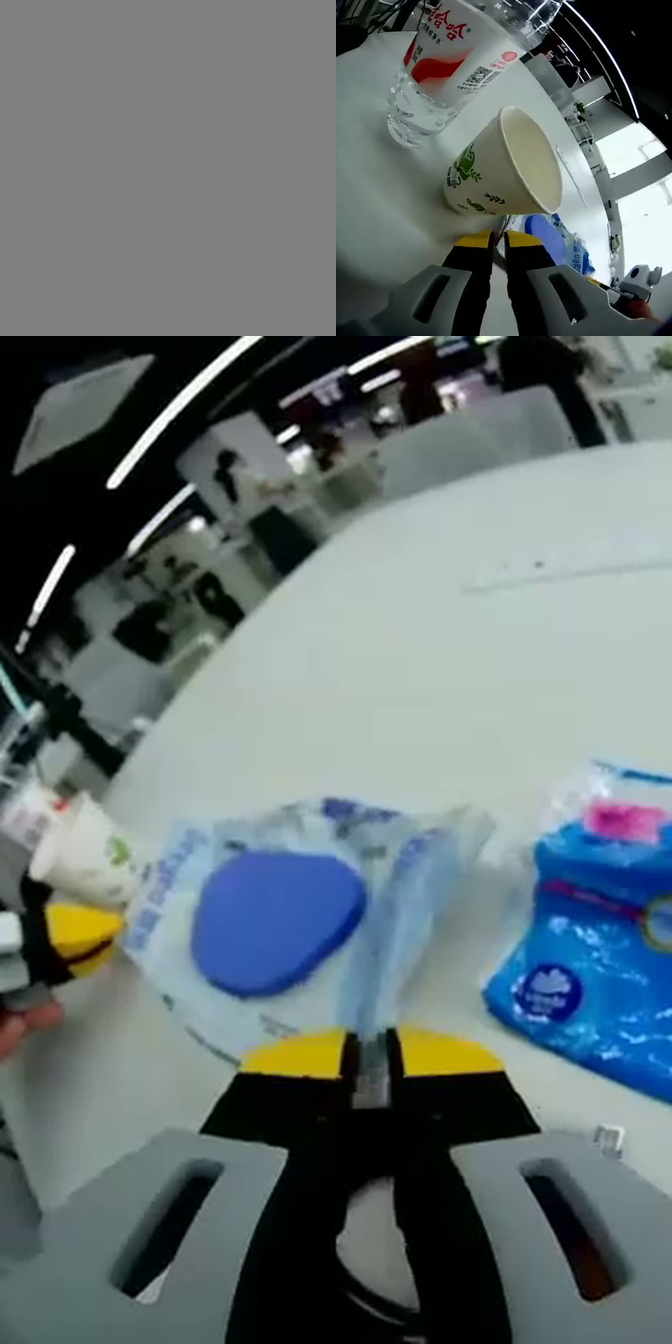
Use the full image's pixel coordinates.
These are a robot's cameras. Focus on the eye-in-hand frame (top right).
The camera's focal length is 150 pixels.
1. If I'm looking through this camera, how far away is point 607,179, in centimetres? No need to be exact. Don't use digits.
one hundred forty centimetres
2. Of point 416,181 and the paper cup at pixel 505,171, which has the smaller depth?
the paper cup at pixel 505,171
3. Of point 414,111 and point 521,220, which is a longer way from the camera?
point 521,220
4. Give me the range from the camera to point 417,239. Use centimetres. No need to be exact. Don't use digits.
nine centimetres
